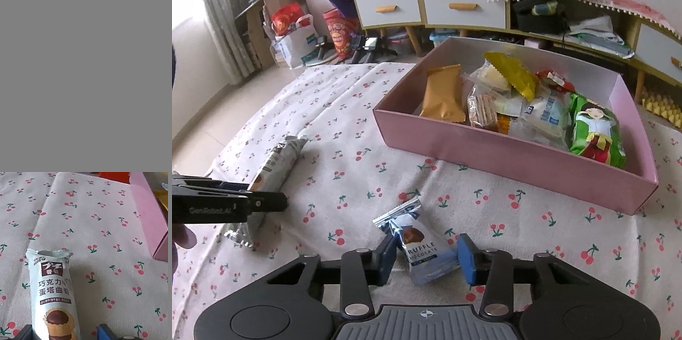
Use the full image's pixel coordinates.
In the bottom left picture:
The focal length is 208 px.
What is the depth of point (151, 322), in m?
0.179
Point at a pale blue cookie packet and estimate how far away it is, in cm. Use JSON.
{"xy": [54, 314], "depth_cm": 12.9}
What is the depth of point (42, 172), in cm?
32.4
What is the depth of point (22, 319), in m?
0.170
